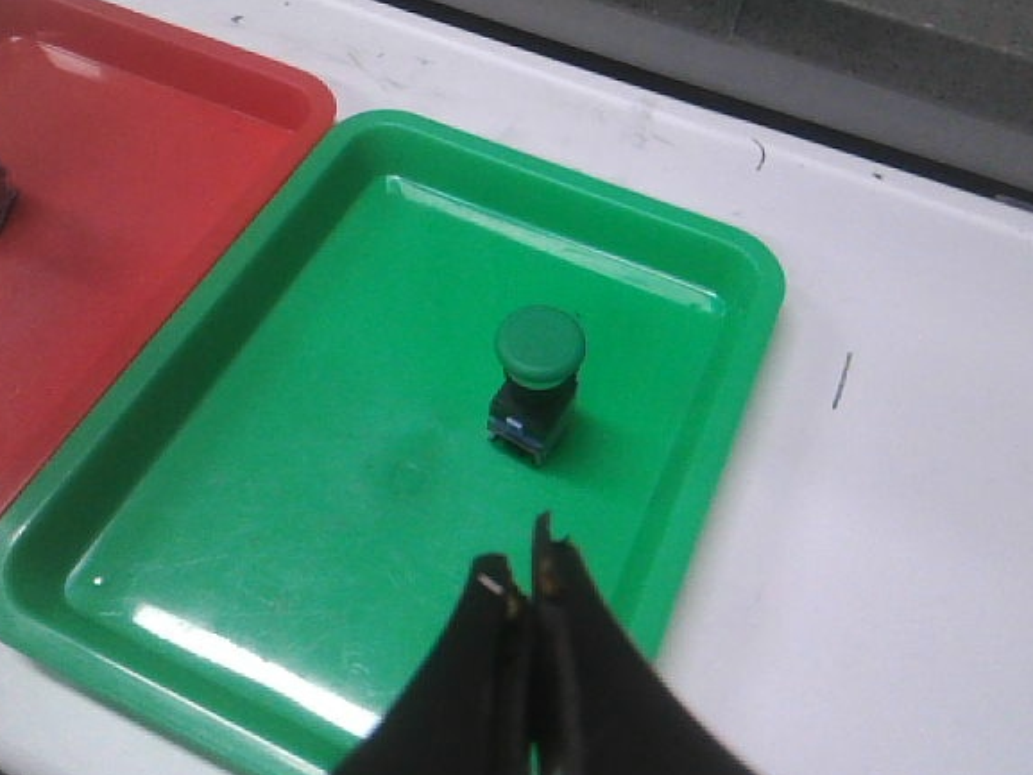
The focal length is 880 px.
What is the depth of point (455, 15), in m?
0.590
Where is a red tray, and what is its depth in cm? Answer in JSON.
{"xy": [145, 135], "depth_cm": 51.4}
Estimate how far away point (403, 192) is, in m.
0.501
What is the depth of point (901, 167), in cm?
54.9
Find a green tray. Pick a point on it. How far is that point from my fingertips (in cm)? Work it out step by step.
Where the fingertips would meet: pixel (534, 620), depth ≈ 11.7 cm
Green tray: pixel (237, 555), depth ≈ 37.8 cm
Forward = object depth − fingertip depth = 37.8 − 11.7 = 26.1 cm
Right of the fingertips ≈ -12.0 cm
Down from the fingertips ≈ 4.4 cm
Distance = √(forward² + right² + down²) = √(26.1² + (-12.0)² + 4.4²) = 29.1 cm
